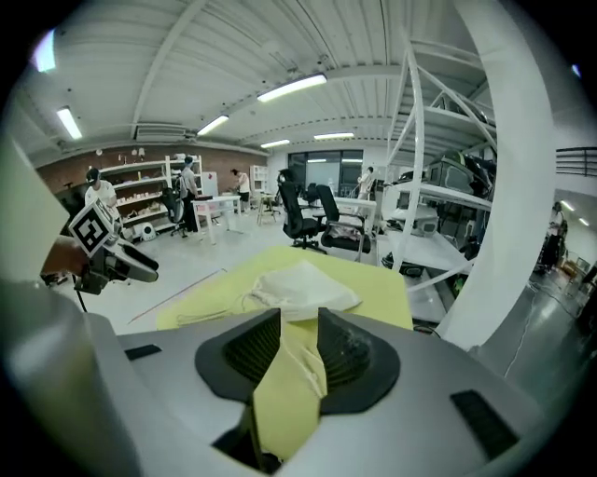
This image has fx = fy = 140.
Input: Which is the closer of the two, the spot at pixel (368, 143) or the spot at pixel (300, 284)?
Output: the spot at pixel (300, 284)
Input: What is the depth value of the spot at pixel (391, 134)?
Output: 1.55 m
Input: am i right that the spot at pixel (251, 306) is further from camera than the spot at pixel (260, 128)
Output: no
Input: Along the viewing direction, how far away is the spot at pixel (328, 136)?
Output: 3.68 m
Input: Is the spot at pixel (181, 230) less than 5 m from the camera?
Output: yes
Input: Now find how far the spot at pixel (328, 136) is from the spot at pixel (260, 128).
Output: 2.17 m
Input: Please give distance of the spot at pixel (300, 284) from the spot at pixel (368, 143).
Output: 5.71 m
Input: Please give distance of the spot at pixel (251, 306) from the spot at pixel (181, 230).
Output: 4.03 m
